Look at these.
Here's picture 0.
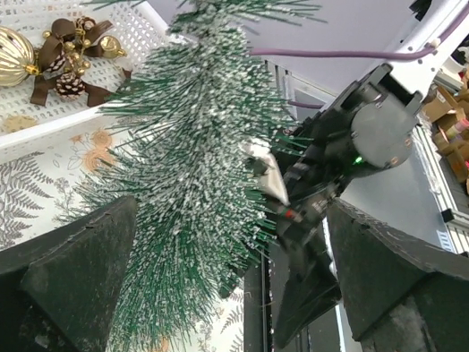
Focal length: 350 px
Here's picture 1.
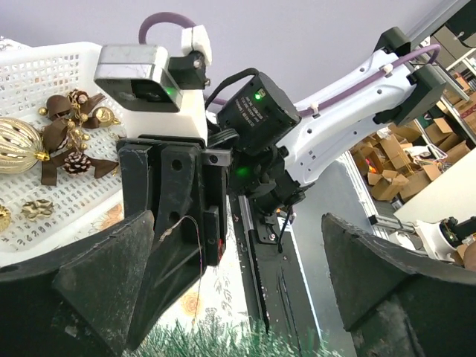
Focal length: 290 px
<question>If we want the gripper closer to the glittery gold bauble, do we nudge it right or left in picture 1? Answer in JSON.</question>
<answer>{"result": "left"}</answer>
